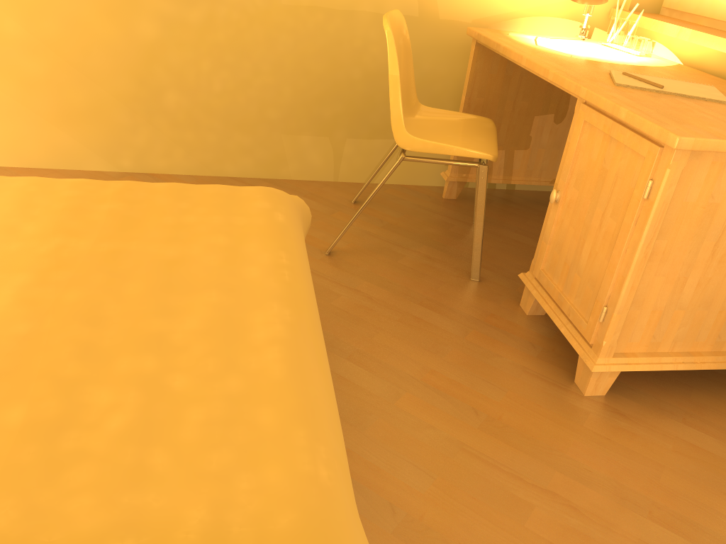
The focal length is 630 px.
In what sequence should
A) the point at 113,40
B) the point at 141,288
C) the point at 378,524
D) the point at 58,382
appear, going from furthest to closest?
1. the point at 113,40
2. the point at 378,524
3. the point at 141,288
4. the point at 58,382

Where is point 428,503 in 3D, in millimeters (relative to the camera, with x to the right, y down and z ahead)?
(136, 481, 1301)

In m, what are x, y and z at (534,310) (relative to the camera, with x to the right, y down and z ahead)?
(0.54, 0.12, 2.00)

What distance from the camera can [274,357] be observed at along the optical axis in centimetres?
98

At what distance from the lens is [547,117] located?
268 cm

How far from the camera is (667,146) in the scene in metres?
1.37

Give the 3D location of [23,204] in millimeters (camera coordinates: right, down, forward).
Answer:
(-721, -144, 1337)

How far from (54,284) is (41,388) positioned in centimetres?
28

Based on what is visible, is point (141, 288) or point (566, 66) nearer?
point (141, 288)

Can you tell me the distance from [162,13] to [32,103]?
62 centimetres

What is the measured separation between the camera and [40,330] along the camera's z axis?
0.97 metres

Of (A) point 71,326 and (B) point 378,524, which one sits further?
(B) point 378,524

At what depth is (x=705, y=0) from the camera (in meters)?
2.37

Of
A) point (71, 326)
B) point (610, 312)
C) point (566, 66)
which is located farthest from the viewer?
point (566, 66)

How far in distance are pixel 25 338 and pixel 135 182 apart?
2.12ft

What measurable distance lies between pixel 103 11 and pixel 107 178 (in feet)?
2.09

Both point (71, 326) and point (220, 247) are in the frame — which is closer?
point (71, 326)

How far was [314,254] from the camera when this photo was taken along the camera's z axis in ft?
7.22

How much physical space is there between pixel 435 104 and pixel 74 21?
1459 mm

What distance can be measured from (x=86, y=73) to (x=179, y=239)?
4.97 feet

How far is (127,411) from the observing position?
840mm

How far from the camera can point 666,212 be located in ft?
4.76

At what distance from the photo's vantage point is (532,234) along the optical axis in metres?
2.58
